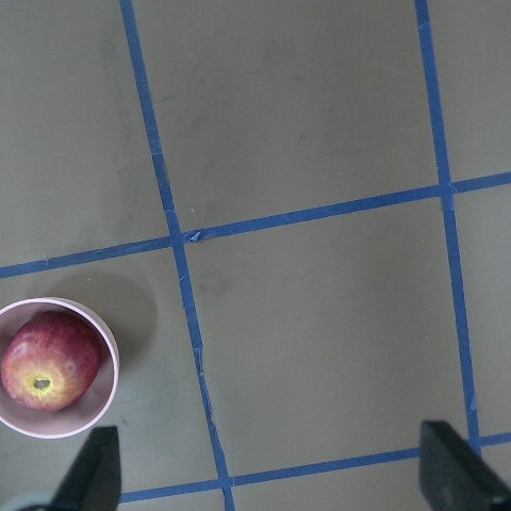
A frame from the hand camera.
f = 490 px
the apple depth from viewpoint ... 15.0 inches
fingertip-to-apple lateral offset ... 6.0 inches to the left
